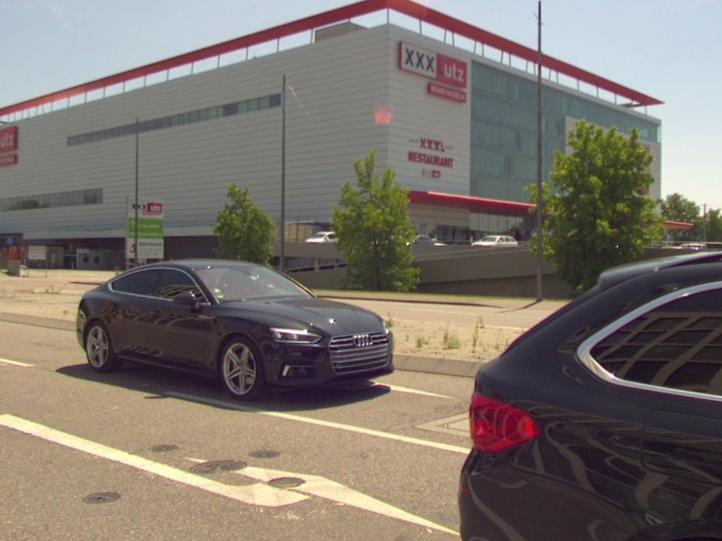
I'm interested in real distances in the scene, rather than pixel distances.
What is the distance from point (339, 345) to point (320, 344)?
0.28 m

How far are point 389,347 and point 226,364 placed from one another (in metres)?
1.68

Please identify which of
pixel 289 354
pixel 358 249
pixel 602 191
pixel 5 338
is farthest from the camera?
pixel 358 249

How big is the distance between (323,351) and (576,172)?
2848 cm

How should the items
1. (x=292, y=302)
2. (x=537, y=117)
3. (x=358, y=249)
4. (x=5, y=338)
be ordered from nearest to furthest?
1. (x=292, y=302)
2. (x=5, y=338)
3. (x=537, y=117)
4. (x=358, y=249)

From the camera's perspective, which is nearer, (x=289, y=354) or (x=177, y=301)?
(x=289, y=354)

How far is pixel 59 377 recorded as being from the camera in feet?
30.9

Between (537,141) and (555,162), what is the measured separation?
4189 mm

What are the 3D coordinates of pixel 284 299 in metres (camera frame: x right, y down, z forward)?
(-0.81, 0.30, 8.24)

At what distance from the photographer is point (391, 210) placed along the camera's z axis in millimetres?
42475

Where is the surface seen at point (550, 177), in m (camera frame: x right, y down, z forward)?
(8.48, -4.04, 35.01)

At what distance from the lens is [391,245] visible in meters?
42.1

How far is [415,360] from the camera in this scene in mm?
9904

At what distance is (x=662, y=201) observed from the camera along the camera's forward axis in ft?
113

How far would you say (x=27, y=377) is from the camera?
939 centimetres

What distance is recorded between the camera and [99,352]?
31.7 ft

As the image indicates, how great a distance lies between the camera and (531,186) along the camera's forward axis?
36188mm

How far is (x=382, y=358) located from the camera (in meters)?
7.96

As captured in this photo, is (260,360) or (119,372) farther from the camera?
(119,372)

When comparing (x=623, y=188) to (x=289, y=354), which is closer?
(x=289, y=354)

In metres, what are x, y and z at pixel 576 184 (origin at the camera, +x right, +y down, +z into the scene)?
(9.23, -3.58, 33.51)

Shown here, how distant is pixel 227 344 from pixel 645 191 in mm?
28854

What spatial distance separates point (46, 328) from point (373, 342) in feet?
33.9
